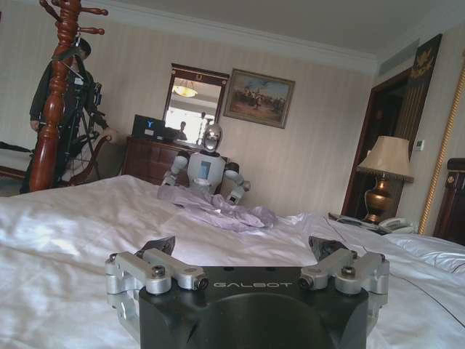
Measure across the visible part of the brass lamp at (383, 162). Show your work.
True span ~ 58.4 cm
Edges: (380, 136), (389, 207)
Span in the image = sqrt((389 - 380)**2 + (207 - 136)**2) = 72 px
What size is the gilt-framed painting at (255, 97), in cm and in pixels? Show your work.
True span ~ 79.4 cm
Edges: (228, 92), (289, 105)
Span in the image = sqrt((289 - 228)**2 + (105 - 92)**2) = 62 px
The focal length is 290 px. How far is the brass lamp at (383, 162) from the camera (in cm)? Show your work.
Distance from the camera = focal length * true span / span in the image = 290 * 58.4 / 72 = 235.2 cm
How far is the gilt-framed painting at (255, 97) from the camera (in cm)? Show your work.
Distance from the camera = focal length * true span / span in the image = 290 * 79.4 / 62 = 371.4 cm
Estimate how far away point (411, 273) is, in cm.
81.0
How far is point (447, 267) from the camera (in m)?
1.23
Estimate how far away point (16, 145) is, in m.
3.75
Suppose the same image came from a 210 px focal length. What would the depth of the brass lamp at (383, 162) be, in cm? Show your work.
Distance from the camera = focal length * true span / span in the image = 210 * 58.4 / 72 = 170.3 cm
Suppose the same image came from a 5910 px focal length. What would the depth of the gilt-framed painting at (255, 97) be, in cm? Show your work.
Distance from the camera = focal length * true span / span in the image = 5910 * 79.4 / 62 = 7568.6 cm
